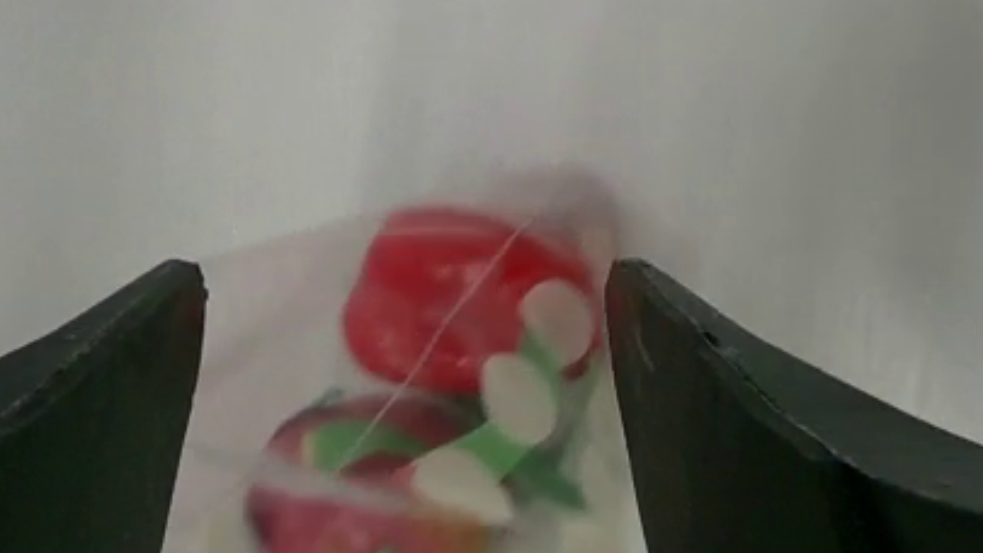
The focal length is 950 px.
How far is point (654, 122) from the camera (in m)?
0.36
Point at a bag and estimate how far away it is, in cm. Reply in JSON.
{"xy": [391, 549], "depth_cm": 33.7}
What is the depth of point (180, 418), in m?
0.14
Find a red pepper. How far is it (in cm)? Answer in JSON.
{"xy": [445, 277], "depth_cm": 34.8}
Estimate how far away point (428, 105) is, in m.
0.43
